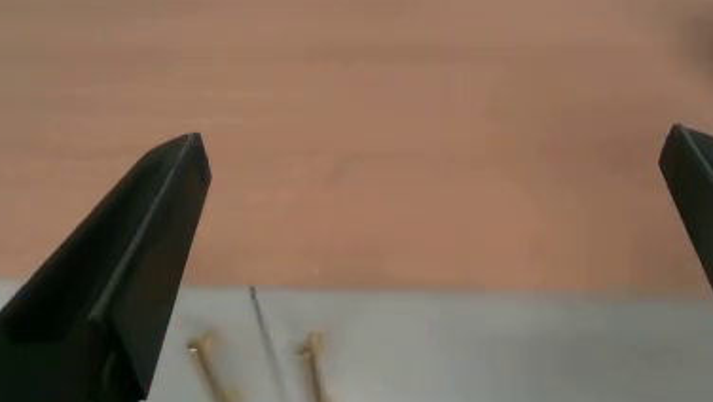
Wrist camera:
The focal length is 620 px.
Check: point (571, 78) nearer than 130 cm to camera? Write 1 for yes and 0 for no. 1
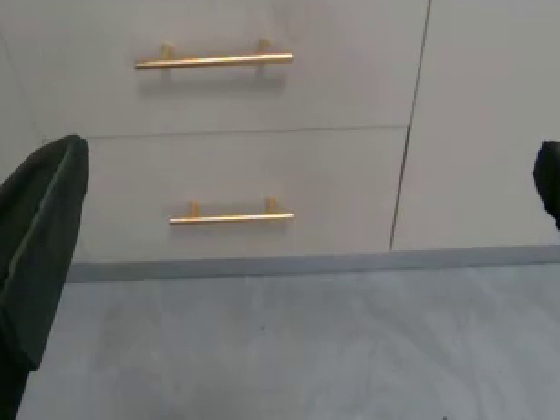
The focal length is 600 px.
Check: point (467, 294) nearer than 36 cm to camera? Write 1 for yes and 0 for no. 0
